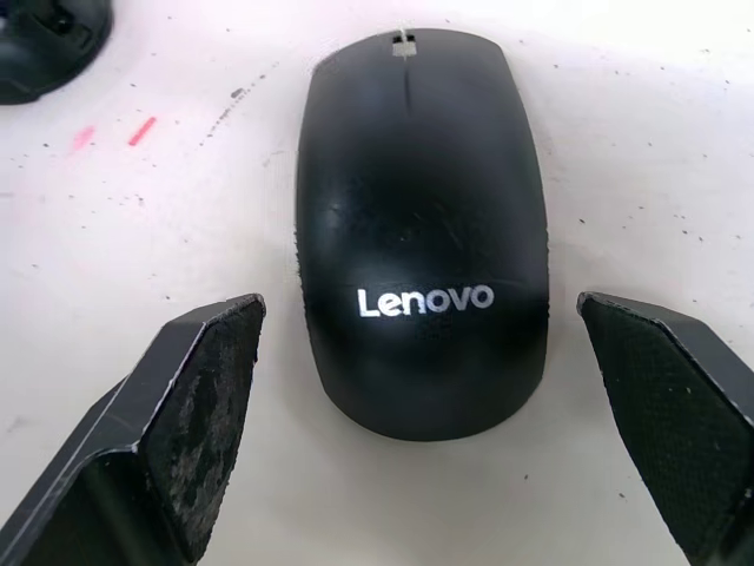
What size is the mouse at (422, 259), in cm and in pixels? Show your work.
Actual size ≈ 10.0 cm
Endpoints: (416, 29), (427, 440)
Size in pixels = √((427 − 416)² + (440 − 29)²) = 411 px
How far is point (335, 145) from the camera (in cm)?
10.6
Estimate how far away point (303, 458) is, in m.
0.10
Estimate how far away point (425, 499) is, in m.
0.09
